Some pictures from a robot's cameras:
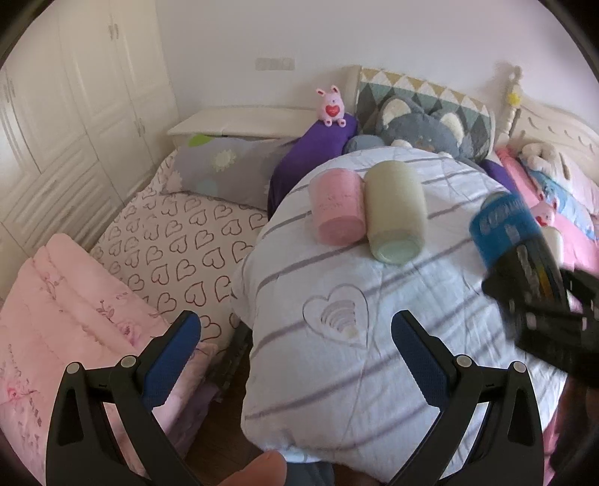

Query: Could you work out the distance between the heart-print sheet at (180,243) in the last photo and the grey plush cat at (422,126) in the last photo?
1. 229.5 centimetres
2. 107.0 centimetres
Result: 2
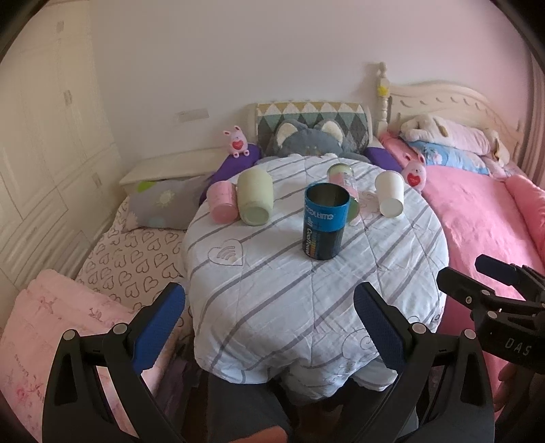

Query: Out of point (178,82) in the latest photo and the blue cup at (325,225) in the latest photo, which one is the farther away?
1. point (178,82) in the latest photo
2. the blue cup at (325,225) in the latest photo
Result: 1
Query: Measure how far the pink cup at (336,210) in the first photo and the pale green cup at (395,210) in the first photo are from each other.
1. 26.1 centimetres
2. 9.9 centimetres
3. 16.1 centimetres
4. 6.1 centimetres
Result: 4
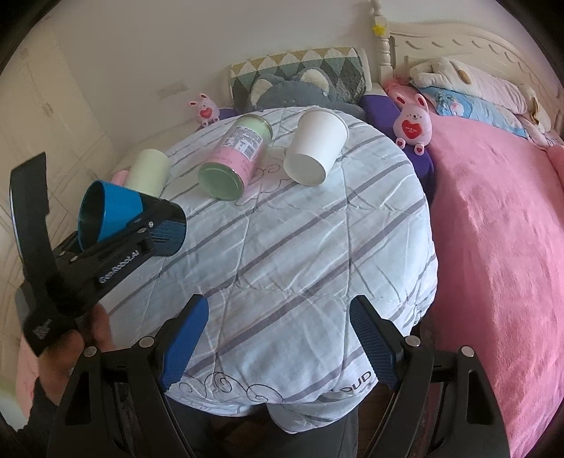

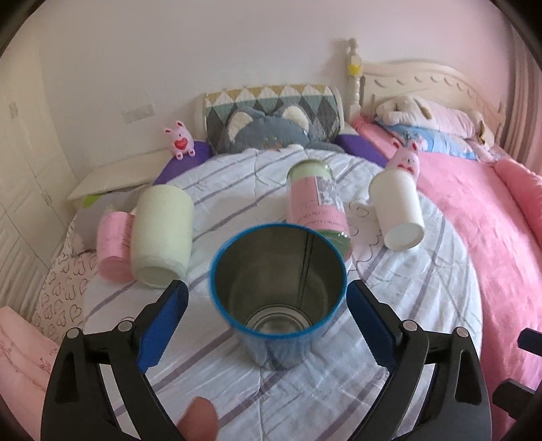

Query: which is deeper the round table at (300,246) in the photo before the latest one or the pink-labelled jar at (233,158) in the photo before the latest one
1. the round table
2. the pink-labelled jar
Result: 2
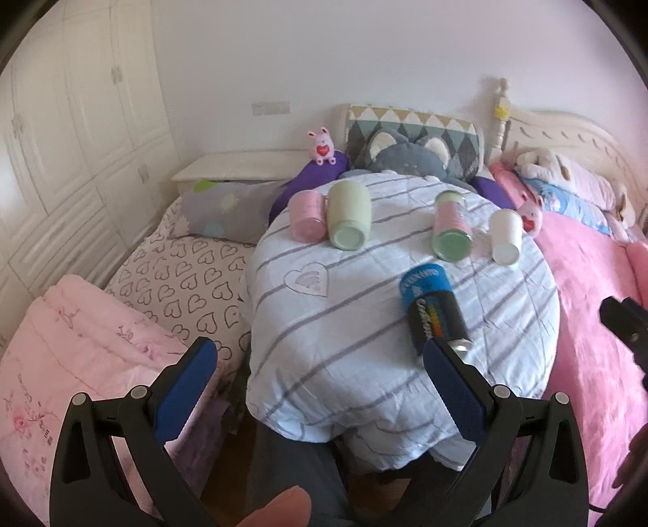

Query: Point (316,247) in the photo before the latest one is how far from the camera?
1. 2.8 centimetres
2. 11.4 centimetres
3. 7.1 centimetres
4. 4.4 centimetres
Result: 2
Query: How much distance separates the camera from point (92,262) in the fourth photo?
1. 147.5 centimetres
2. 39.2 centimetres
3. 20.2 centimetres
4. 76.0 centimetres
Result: 4
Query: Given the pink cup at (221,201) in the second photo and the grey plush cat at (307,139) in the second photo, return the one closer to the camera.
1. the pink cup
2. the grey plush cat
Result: 1
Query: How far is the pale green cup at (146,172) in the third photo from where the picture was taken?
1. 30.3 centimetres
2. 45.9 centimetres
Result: 1
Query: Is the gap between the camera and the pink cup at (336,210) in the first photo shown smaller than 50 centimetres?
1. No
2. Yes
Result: 2
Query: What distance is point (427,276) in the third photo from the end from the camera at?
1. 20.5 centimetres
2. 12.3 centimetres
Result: 1
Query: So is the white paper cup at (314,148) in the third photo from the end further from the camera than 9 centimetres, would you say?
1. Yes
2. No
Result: 1
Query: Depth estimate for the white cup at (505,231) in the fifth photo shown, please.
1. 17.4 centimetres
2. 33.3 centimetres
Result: 2
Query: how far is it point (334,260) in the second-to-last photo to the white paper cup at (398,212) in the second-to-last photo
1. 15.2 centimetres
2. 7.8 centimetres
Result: 1
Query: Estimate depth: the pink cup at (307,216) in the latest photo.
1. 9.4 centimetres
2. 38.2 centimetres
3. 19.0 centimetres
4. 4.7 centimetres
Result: 2
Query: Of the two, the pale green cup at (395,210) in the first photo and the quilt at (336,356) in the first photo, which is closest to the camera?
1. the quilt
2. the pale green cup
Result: 1
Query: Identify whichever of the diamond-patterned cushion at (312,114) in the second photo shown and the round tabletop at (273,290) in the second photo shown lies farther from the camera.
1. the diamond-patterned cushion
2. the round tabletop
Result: 1
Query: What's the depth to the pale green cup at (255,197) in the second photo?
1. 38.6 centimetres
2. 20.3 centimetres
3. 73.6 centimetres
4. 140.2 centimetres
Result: 1
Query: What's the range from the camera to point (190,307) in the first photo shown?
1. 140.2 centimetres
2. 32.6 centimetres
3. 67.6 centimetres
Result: 3
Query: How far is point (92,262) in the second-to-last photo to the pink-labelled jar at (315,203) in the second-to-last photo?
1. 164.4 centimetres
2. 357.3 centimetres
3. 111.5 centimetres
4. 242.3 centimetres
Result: 3
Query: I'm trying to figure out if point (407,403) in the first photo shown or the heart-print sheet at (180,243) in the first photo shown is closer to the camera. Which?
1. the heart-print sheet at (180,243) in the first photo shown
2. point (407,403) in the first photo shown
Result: 2
